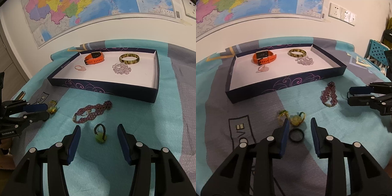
**Question:** Say how far the surface at x=314, y=129 is from the dark blue tray seen at x=284, y=86. (in cm)
**Answer:** Approximately 11.1 cm.

**Question:** Work out which of the surface at x=291, y=137 and the dark blue tray seen at x=284, y=86 is closer to the camera.
**Answer:** The surface at x=291, y=137.

**Question:** Need the closer of the surface at x=285, y=35 and the surface at x=273, y=137 to the camera.
**Answer:** The surface at x=273, y=137.

**Question:** What distance separates the surface at x=291, y=137 from the surface at x=285, y=35 in cm?
**Answer:** Approximately 39.1 cm.

**Question:** What's the z-distance of the surface at x=343, y=85 from the camera in cm?
**Answer:** Approximately 20.9 cm.

**Question:** From where this photo was taken, how far away is the surface at x=314, y=129 in cm?
**Answer:** Approximately 9.6 cm.

